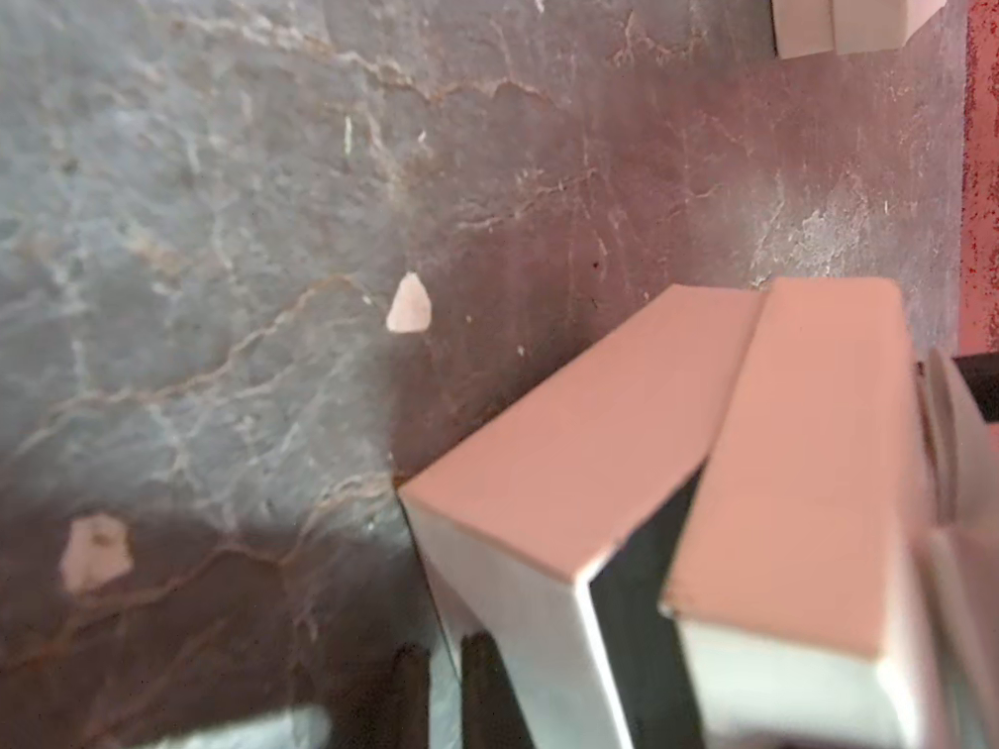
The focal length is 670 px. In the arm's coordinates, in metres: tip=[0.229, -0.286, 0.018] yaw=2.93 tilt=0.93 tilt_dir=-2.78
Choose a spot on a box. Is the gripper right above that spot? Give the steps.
Box: at (549, 507)
Where the gripper would land: (448, 673)
Offset right in the image: about 0.002 m
Offset up in the image: about 0.025 m
Image right, in the arm's axes = (cos(yaw), sin(yaw)) = (cos(2.93), sin(2.93)) = (-0.978, 0.210)
Image up, in the arm's axes = (-sin(yaw), cos(yaw)) = (-0.210, -0.978)
Move = offset right * image right + offset up * image up = 0.002 * (-0.978, 0.210) + 0.025 * (-0.210, -0.978) = (-0.007, -0.024) m
Goal = tip + move = (0.229, -0.286) + (-0.007, -0.024) = (0.222, -0.310) m
Length of the move = sqrt((-0.007)^2 + (-0.024)^2) = 0.025 m
Lined up (within 0.02 m)? 0.025 >= 0.02, so no
